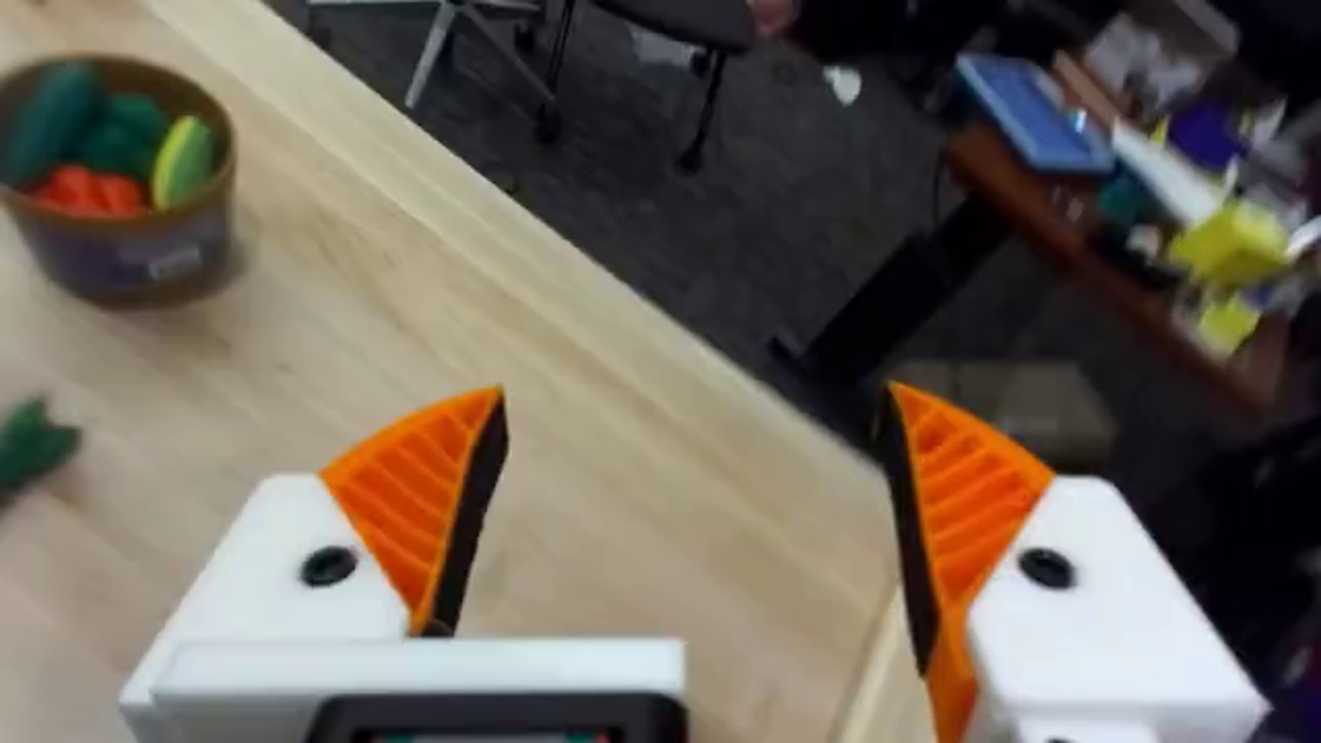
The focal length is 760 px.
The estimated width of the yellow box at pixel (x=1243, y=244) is 12.9 centimetres.
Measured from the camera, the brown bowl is 49.1 centimetres away.
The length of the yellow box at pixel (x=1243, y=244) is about 18.6 centimetres.
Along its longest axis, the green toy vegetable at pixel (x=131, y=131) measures 5.3 centimetres.
